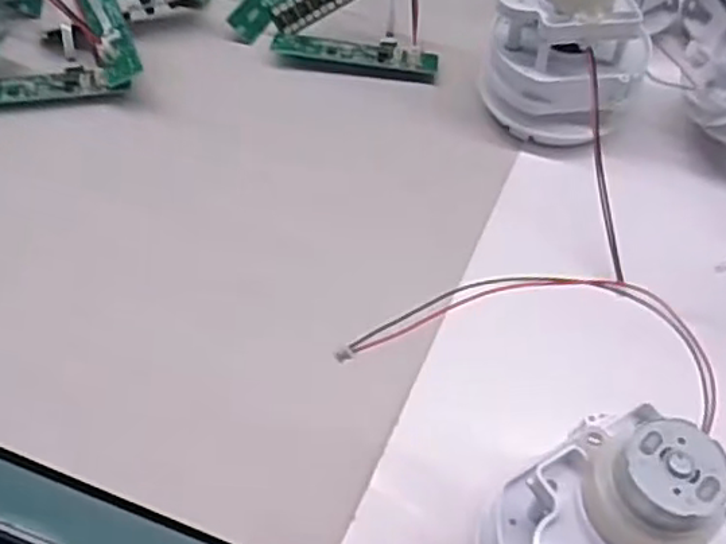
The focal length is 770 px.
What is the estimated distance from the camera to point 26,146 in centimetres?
34.7

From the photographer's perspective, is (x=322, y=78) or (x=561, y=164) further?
(x=322, y=78)

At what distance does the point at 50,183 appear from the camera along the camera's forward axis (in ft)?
1.116

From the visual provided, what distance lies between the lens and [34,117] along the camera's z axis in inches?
13.97

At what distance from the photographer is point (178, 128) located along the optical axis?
0.368m

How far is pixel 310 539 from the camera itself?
0.799 feet

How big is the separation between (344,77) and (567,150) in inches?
4.60

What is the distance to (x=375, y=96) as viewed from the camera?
385mm

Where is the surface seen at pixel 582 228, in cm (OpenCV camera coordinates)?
(9.2, -1.8, 32.6)

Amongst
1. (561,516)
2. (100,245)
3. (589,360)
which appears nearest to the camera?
(561,516)

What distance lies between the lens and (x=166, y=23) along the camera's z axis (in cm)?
40.0

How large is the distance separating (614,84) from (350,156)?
12.2 centimetres

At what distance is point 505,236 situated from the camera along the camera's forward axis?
12.70 inches

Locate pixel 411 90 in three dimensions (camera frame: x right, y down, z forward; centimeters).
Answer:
(2.4, -9.0, 38.4)

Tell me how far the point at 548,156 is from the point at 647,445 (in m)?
0.195

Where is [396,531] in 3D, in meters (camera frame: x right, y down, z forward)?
(0.011, 0.083, 0.247)

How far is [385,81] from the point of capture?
1.271 feet

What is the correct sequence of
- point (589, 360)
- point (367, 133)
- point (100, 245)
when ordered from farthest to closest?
point (367, 133)
point (100, 245)
point (589, 360)

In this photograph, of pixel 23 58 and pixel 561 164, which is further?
pixel 23 58

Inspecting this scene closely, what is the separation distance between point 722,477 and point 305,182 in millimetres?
230

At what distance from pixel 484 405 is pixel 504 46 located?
0.164 m

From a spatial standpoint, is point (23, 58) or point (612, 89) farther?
point (23, 58)

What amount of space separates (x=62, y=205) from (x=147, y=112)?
64 millimetres
